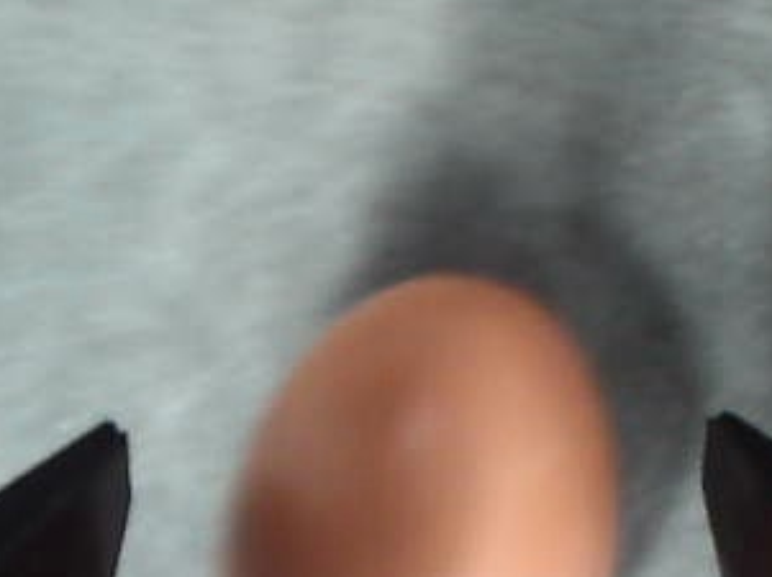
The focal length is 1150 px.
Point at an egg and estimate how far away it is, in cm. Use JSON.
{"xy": [421, 547], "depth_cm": 11.6}
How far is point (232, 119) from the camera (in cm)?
16.4
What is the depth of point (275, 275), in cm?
16.1
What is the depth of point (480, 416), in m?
0.119
